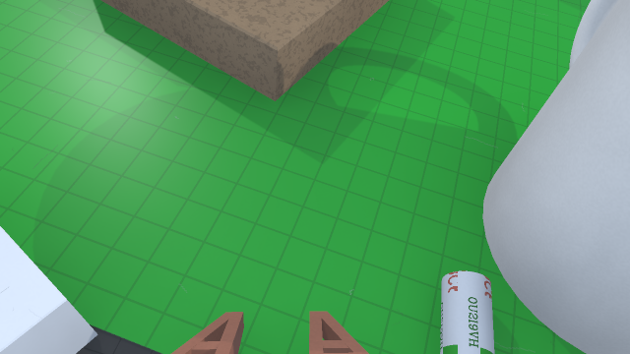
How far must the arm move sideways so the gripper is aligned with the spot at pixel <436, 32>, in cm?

right by 7.2 centimeters

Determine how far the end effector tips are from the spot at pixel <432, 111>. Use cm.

~11.2 centimeters

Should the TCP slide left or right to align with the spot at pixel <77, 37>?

left

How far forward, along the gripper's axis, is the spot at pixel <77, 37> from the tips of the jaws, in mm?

~91 millimeters

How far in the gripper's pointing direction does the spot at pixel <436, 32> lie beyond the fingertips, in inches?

~4.8 inches

